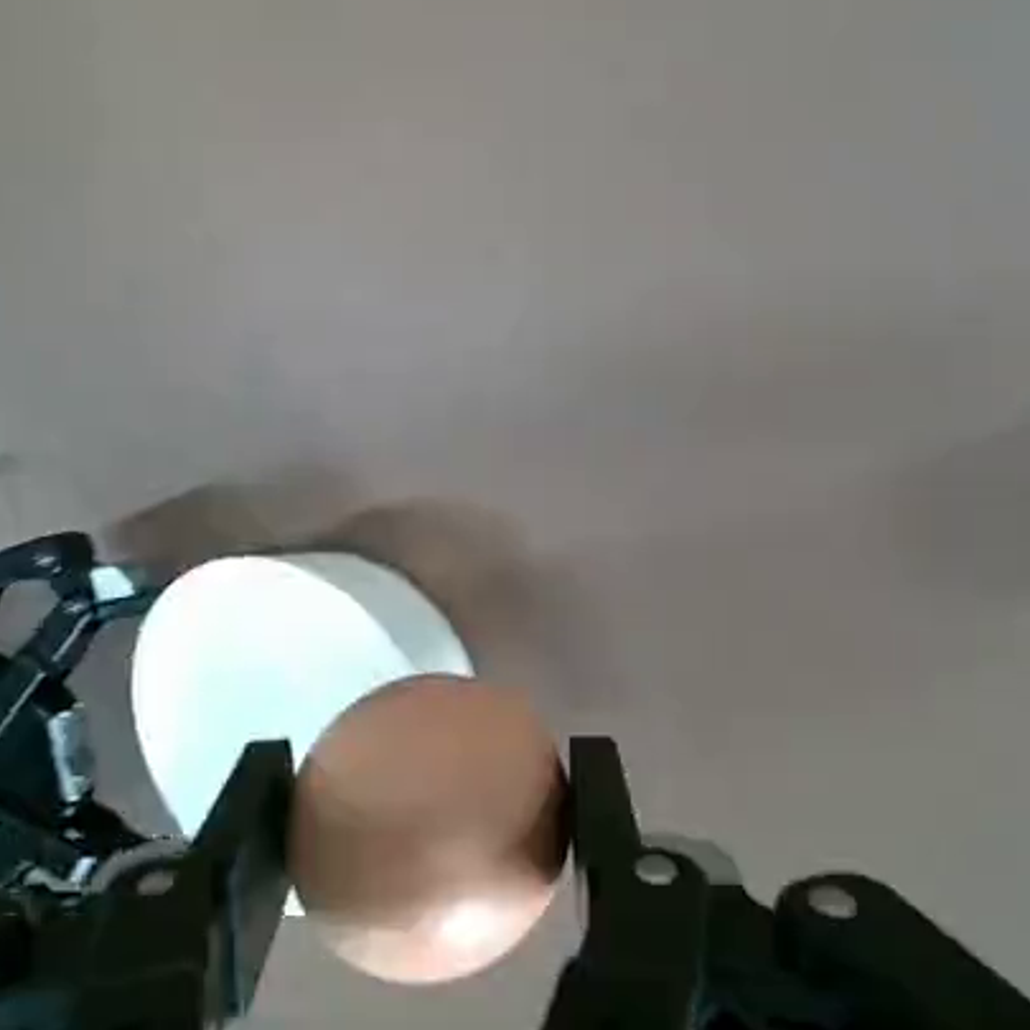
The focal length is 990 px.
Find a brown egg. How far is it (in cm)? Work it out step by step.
Pixel: (428, 845)
Edge pixels: (427, 675), (427, 982)
Span in pixels = 982 - 675 = 307 px
Real span ≈ 4.1 cm
Depth = focal length * real span / span in pixels = 990 * 4.1 / 307 = 13.2 cm
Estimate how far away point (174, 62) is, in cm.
33.6
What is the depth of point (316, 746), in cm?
14.1
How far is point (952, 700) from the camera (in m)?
0.256
